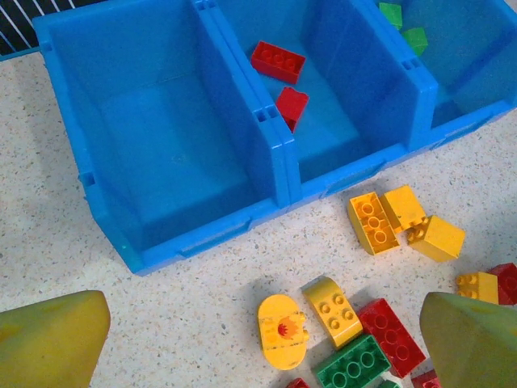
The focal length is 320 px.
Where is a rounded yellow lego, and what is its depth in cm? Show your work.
Position in the image: (284, 337)
Endpoints: (261, 335), (302, 328)
Apparent span = √((302 − 261)² + (335 − 328)²) = 42 px
True span ≈ 3.8 cm
Depth = focal length × true span ÷ apparent span = 320 × 3.8 ÷ 42 = 29.0 cm
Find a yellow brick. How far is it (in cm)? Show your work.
Position in the image: (329, 303)
Endpoints: (319, 320), (348, 302)
Apparent span = √((348 − 319)² + (320 − 302)²) = 34 px
True span ≈ 3.4 cm
Depth = focal length × true span ÷ apparent span = 320 × 3.4 ÷ 34 = 32.0 cm
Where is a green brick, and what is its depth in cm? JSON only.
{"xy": [358, 364], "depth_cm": 28.3}
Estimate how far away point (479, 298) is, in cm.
30.7
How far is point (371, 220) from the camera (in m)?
0.338
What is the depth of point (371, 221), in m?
0.339
